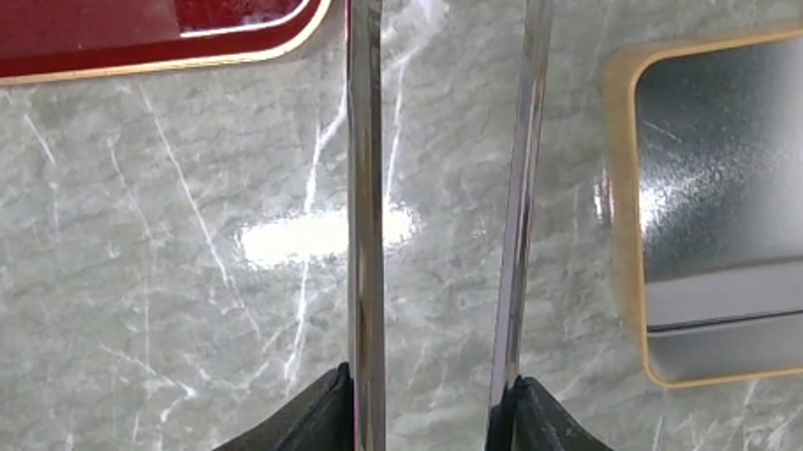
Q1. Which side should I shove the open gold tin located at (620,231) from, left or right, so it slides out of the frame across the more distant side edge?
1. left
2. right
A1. 2

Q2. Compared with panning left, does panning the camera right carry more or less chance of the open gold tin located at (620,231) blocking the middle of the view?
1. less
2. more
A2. 2

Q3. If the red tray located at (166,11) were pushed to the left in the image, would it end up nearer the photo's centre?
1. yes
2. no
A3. 2

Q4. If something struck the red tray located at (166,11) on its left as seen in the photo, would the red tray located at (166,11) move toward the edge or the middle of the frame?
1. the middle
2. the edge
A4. 1

